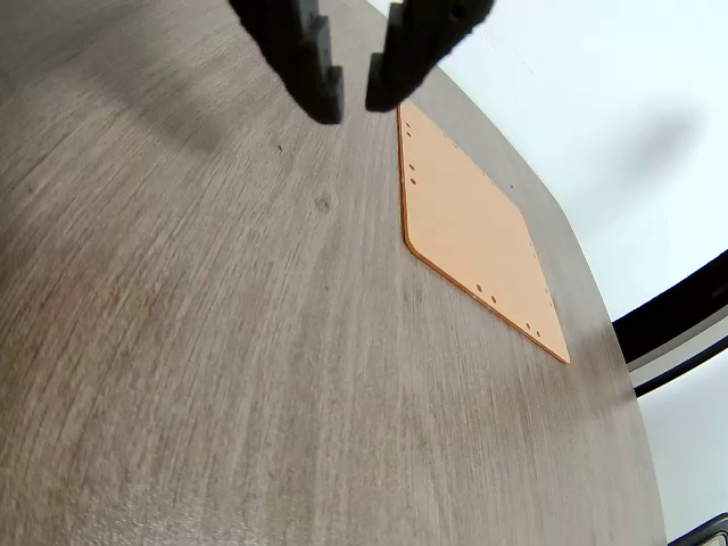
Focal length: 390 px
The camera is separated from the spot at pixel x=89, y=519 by 3 inches.
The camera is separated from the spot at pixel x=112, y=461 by 3 inches.
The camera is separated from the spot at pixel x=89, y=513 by 3 inches.
